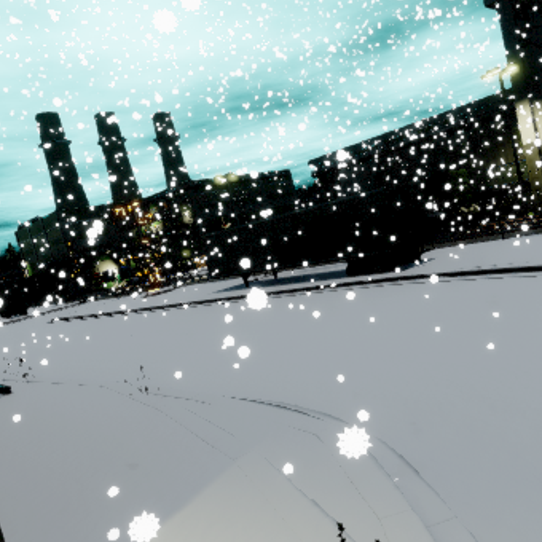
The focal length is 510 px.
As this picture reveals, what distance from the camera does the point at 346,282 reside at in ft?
73.1

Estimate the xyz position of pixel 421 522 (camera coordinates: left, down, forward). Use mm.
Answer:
(-1335, 2218, 4344)

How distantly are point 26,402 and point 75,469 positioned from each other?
6.97 m

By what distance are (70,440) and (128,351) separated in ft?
34.5

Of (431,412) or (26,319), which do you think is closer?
(431,412)

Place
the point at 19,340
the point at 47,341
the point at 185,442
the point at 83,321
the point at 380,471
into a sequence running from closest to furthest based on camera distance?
1. the point at 380,471
2. the point at 185,442
3. the point at 47,341
4. the point at 19,340
5. the point at 83,321

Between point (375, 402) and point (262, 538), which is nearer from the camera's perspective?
point (262, 538)

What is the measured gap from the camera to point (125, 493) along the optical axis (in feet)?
22.3

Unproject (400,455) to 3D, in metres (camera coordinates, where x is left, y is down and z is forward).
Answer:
(-1.62, 2.28, 6.12)

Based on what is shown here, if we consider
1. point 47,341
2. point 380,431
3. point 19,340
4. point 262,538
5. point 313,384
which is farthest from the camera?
point 19,340

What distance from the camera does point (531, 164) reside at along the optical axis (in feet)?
113

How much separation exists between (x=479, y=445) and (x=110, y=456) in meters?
5.60

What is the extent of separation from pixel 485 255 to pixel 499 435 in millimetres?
15090

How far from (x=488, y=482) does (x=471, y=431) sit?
1236 millimetres

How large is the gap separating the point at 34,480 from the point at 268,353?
6.63 m

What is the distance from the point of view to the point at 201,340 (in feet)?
60.7

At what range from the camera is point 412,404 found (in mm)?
7698

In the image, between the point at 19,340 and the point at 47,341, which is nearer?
the point at 47,341

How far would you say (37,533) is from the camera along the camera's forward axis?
6431 millimetres

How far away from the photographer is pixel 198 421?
877 cm

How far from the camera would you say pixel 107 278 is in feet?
275

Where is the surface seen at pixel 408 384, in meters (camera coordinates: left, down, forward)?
(-2.39, 1.98, 8.54)

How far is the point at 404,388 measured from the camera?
27.7 ft
